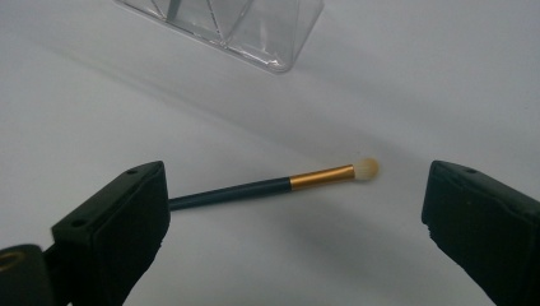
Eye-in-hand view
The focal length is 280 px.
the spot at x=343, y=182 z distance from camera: 15.3 cm
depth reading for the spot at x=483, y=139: 15.6 cm
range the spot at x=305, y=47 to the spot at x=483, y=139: 11.6 cm
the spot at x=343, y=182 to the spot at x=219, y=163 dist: 7.0 cm
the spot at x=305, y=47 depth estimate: 17.0 cm
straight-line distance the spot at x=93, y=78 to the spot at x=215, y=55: 7.6 cm
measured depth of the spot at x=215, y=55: 17.0 cm
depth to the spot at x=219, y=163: 15.6 cm
